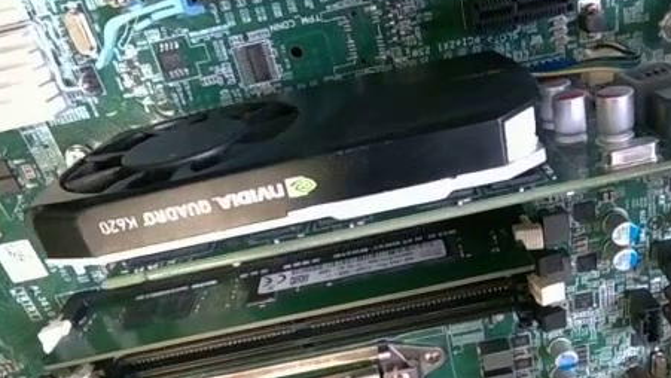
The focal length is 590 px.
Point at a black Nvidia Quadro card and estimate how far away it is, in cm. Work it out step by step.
Position in the image: (400, 139)
Edges: (29, 212), (533, 111)
Size in the image = sqrt((533 - 29)**2 + (212 - 111)**2) = 514 px
True size ~ 8.6 cm
Distance = focal length * true size / size in the image = 590 * 8.6 / 514 = 9.9 cm
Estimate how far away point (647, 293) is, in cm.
19.3
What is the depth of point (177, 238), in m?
0.098
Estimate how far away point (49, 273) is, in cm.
17.9
